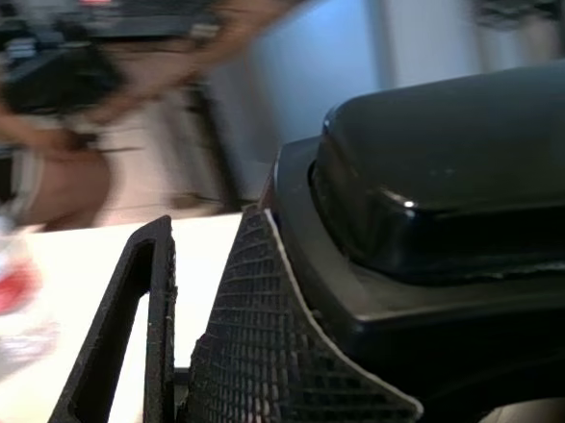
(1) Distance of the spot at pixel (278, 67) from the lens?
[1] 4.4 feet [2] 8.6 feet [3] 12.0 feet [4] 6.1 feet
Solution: [4] 6.1 feet
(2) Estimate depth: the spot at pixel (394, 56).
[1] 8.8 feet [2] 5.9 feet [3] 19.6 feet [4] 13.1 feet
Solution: [2] 5.9 feet
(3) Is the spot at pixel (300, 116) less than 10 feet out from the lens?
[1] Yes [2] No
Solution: [1] Yes
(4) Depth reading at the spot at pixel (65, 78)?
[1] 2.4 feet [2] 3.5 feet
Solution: [2] 3.5 feet
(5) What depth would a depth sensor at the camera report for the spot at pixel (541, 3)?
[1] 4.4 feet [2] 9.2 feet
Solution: [1] 4.4 feet
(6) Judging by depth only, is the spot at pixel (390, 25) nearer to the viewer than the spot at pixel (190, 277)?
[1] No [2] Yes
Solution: [1] No
